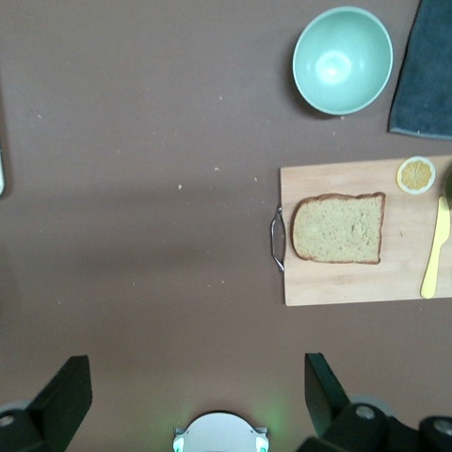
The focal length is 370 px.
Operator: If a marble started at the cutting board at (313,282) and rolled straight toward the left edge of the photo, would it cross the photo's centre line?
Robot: yes
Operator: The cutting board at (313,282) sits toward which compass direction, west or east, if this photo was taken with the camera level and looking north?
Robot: east
